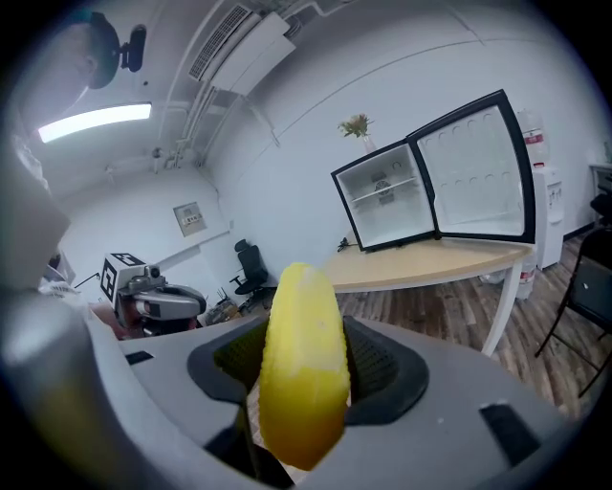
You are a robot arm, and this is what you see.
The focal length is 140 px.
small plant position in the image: (356,126)
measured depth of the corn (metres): 0.07
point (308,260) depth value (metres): 2.02
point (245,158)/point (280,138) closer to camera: point (280,138)
